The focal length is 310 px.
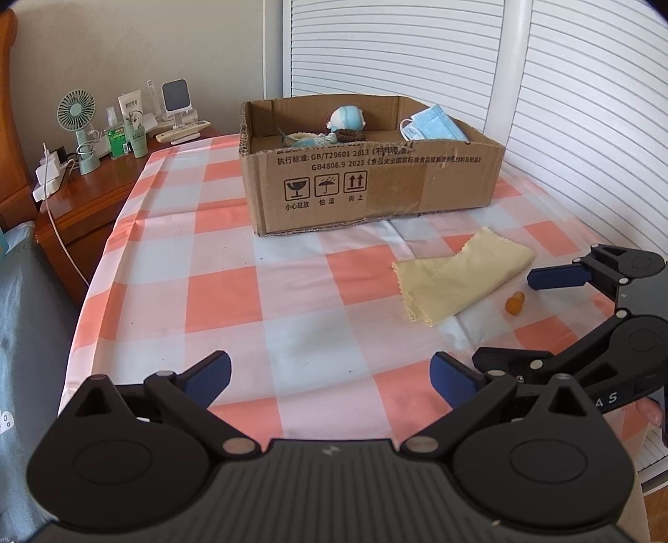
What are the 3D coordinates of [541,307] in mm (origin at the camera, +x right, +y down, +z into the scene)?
(171, 22, 210)

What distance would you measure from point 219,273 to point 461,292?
186 millimetres

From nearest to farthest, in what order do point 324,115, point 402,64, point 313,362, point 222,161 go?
point 313,362, point 222,161, point 324,115, point 402,64

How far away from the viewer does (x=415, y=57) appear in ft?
1.74

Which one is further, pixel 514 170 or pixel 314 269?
pixel 514 170

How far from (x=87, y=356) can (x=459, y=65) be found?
0.71 metres

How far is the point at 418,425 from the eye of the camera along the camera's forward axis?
0.492 feet

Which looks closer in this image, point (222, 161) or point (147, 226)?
point (147, 226)

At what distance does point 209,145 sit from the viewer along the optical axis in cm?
43.5

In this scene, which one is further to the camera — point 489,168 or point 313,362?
point 489,168

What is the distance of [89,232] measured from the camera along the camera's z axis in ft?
1.50

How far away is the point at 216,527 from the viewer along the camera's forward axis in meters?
0.04

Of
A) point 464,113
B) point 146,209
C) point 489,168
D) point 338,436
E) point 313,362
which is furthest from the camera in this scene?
point 464,113

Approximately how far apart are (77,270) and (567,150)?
916 mm

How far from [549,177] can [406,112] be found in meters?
0.27

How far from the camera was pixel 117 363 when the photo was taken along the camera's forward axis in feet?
0.55

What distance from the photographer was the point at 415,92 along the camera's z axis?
58.6 centimetres

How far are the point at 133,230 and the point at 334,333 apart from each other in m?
0.23

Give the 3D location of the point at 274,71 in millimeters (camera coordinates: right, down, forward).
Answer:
(-191, -717, 879)

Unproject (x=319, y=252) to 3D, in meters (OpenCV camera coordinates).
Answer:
(-0.009, -0.023, 0.254)

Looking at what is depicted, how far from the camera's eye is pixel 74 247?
0.45m

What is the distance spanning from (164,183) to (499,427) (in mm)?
411

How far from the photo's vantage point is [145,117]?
66.5cm
